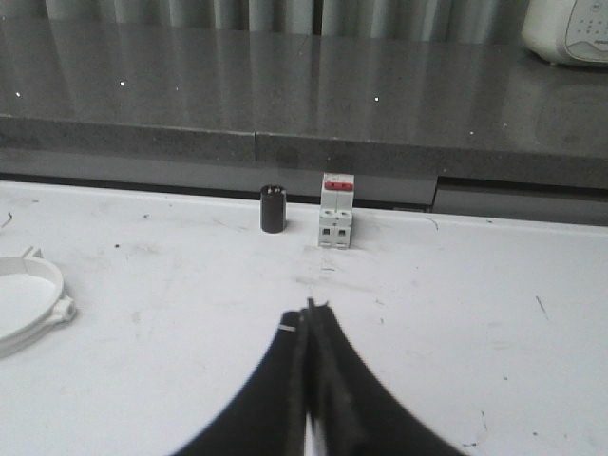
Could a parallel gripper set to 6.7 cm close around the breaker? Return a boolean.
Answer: true
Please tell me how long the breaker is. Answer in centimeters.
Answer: 8.3 cm
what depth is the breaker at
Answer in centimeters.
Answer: 50.3 cm
